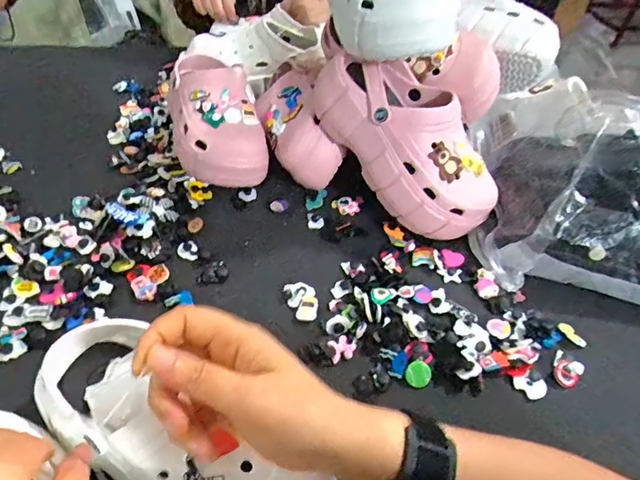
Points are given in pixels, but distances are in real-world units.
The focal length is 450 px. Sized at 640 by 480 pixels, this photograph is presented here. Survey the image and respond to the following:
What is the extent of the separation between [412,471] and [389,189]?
0.34 m

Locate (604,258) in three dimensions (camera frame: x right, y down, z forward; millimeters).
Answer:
(306, 20, 489)

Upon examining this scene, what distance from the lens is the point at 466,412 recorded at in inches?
16.74

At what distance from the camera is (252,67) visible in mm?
745

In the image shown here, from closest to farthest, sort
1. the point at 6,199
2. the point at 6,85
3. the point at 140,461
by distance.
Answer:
the point at 140,461
the point at 6,199
the point at 6,85

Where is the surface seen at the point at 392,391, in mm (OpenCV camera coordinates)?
(67, 141, 423)

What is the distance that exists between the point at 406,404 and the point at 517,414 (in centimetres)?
11.1

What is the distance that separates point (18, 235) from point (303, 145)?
355 mm

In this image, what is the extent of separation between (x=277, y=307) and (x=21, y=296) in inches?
10.47

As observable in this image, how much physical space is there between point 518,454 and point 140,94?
75.2 centimetres

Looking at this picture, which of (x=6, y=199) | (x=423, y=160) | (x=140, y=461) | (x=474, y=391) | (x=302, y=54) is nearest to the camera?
(x=140, y=461)

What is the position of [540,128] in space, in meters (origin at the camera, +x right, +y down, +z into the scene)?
(0.300, -0.152, 0.618)

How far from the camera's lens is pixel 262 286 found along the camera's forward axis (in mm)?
501

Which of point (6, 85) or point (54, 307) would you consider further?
point (6, 85)

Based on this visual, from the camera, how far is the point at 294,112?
1.932 ft

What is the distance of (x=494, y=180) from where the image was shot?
1.833 feet

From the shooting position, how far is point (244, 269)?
1.703 ft

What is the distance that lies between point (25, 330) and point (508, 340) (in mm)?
482

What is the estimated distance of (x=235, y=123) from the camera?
0.58 m

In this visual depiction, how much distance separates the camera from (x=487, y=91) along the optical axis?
56.4 cm

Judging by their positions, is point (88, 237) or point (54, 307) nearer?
point (54, 307)

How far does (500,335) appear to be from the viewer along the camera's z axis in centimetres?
46.1
